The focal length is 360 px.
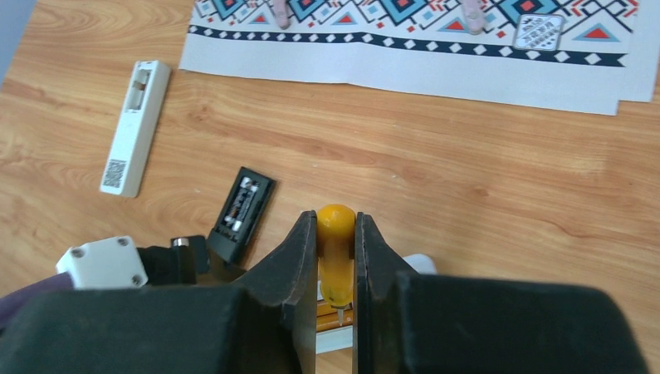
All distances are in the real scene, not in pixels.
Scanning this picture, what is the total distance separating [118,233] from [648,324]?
1.454ft

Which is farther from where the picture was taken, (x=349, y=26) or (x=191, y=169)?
(x=191, y=169)

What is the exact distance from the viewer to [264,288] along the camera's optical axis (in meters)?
0.076

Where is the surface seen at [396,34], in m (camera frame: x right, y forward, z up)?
(0.056, 0.295, 0.128)

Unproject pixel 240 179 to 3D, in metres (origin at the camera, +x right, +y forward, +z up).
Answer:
(-0.079, 0.317, 0.006)

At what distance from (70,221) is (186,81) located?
0.696ft

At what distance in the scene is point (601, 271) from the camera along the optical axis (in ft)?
0.696

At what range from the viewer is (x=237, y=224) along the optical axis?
0.306 metres

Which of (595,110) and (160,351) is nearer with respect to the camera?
(160,351)

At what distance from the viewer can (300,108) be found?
32.0 cm

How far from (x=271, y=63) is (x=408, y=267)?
29.5cm

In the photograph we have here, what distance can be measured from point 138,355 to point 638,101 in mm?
293

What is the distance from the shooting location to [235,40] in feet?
1.195

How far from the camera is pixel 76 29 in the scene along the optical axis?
19.36 inches

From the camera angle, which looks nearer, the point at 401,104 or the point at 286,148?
the point at 401,104

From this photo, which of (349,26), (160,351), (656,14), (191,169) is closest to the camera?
(160,351)

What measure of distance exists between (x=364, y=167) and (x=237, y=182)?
0.116 m

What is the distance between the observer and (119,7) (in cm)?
46.3

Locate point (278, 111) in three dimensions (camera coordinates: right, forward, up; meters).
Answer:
(-0.047, 0.329, 0.069)

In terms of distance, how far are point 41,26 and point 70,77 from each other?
0.467ft

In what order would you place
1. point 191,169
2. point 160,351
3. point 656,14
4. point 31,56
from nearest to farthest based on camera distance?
1. point 160,351
2. point 656,14
3. point 191,169
4. point 31,56

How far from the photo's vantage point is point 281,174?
31.3 cm

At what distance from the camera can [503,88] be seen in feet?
0.834
